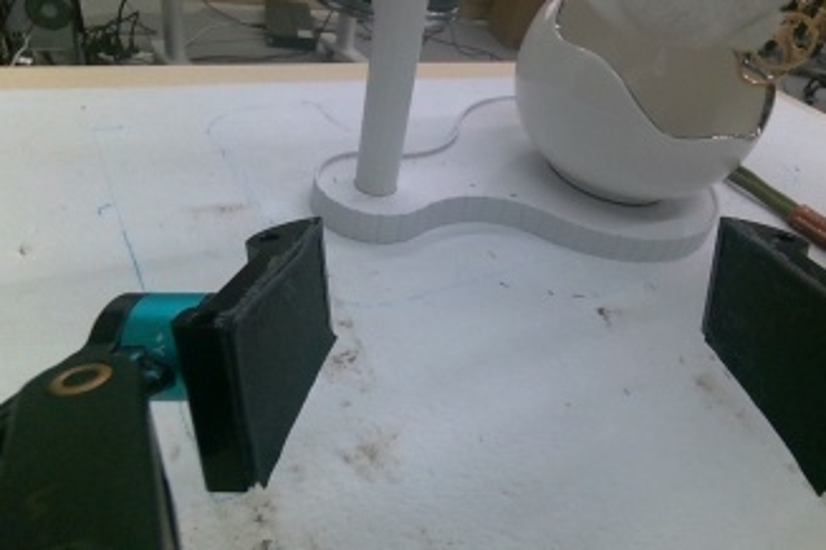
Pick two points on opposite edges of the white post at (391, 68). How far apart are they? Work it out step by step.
Actual size: about 1.9 cm
Edge pixels: (369, 65), (414, 72)
Size in pixels = sqrt((414 - 369)^2 + (72 - 65)^2) = 46 px
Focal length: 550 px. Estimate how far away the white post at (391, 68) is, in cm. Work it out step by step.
Depth = focal length * actual size / size in pixels = 550 * 1.9 / 46 = 22.7 cm
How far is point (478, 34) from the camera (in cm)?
282.0
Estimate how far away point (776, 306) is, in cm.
8.5
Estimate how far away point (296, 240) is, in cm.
9.3
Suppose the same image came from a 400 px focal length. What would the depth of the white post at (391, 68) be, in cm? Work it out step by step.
Depth = focal length * actual size / size in pixels = 400 * 1.9 / 46 = 16.5 cm
